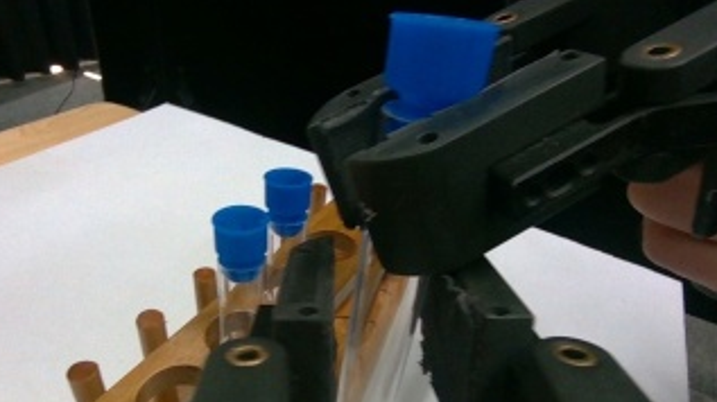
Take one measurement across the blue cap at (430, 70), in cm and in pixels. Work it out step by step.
True size ≈ 1.6 cm
Opposite edges: (384, 65), (488, 77)
Size in the image = sqrt((488 - 384)^2 + (77 - 65)^2) = 105 px
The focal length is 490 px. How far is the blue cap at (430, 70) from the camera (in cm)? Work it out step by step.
Distance from the camera = focal length * true size / size in the image = 490 * 1.6 / 105 = 7.5 cm
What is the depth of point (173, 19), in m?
1.259
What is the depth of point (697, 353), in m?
1.192
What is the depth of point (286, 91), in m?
1.136
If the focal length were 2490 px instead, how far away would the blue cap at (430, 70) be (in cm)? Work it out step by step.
Distance from the camera = focal length * true size / size in the image = 2490 * 1.6 / 105 = 37.9 cm
